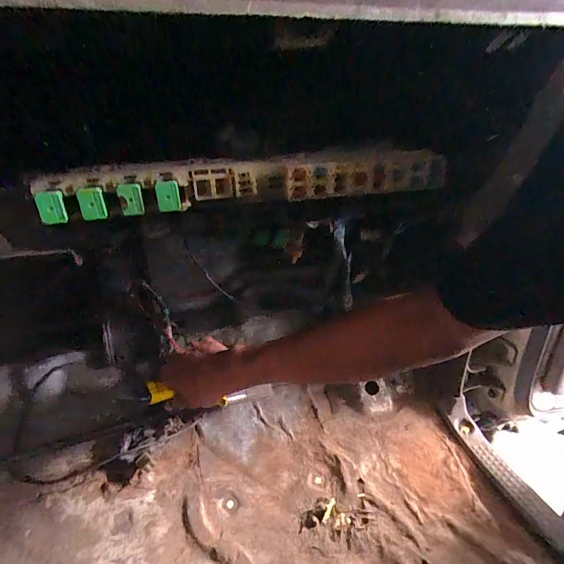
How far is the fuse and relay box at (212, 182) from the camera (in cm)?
27.9
